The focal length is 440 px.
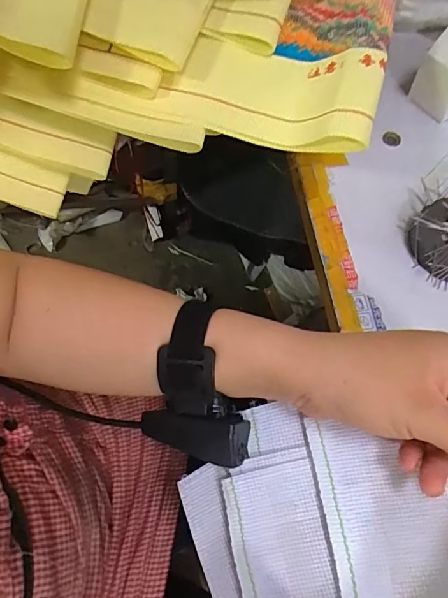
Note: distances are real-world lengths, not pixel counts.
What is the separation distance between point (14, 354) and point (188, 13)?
253mm

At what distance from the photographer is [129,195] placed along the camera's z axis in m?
1.091

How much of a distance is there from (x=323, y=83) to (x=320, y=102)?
0.015 meters

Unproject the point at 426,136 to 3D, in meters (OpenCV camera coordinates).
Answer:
(0.177, -0.143, 0.399)

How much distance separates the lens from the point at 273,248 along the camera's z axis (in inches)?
42.71

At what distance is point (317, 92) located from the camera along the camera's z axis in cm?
31.0

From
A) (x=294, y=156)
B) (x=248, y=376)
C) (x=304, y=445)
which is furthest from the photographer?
(x=294, y=156)

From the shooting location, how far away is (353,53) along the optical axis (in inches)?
11.73

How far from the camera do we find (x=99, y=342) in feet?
0.894

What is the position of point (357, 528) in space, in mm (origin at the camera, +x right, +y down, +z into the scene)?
(78, 135, 257)

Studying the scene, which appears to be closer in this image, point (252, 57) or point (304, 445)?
point (304, 445)

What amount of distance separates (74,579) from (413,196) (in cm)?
39.5

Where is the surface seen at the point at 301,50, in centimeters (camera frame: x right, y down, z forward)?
(5.5, -17.9, 32.2)

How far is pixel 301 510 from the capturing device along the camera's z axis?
0.270 m

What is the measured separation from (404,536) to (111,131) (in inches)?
12.79

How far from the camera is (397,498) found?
0.264 m

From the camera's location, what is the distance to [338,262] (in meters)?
0.342

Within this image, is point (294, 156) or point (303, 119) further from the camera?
point (294, 156)

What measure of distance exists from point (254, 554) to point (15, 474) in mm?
163

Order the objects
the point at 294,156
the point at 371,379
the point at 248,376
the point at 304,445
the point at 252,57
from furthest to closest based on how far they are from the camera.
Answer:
the point at 294,156 → the point at 252,57 → the point at 304,445 → the point at 248,376 → the point at 371,379

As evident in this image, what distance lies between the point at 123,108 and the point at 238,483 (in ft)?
0.884

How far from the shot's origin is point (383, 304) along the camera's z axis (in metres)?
0.330

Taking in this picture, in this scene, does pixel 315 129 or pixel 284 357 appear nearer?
pixel 284 357
